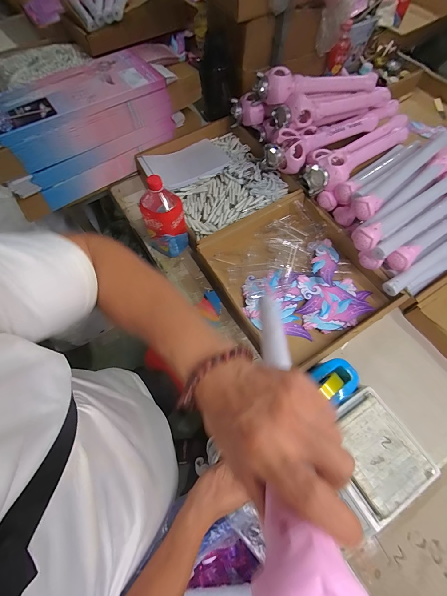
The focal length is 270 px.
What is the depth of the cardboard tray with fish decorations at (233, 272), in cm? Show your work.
Edge pixels: (247, 216), (339, 348)
Physical span ≈ 39.8 cm
Span in the image = sqrt((339 - 247)^2 + (348 - 216)^2) = 161 px
Distance from the camera = focal length * physical span / span in the image = 270 * 39.8 / 161 = 66.7 cm
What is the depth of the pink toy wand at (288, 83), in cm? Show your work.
Edge pixels: (256, 92), (375, 73)
Physical span ≈ 34.0 cm
Span in the image = sqrt((375 - 256)^2 + (92 - 73)^2) = 121 px
Distance from the camera = focal length * physical span / span in the image = 270 * 34.0 / 121 = 75.9 cm
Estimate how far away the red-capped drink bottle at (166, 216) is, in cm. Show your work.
Edge pixels: (151, 174), (176, 256)
Physical span ≈ 19.7 cm
Span in the image = sqrt((176 - 151)^2 + (256 - 174)^2) = 86 px
Distance from the camera = focal length * physical span / span in the image = 270 * 19.7 / 86 = 61.8 cm
